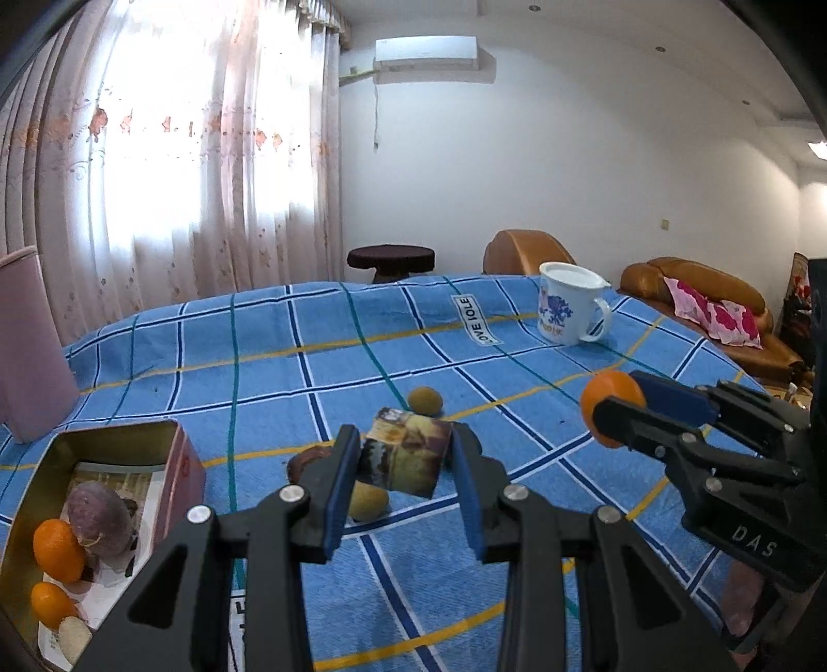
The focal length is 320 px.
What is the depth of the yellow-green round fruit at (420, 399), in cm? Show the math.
True span: about 3.0 cm
Edge pixels: (408, 397), (442, 404)
Span in the image = sqrt((442 - 408)^2 + (404 - 397)^2) = 35 px
Depth = focal length * true span / span in the image = 320 * 3.0 / 35 = 27.4 cm
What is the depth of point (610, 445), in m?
0.12
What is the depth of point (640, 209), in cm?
194.5
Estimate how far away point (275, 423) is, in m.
0.25
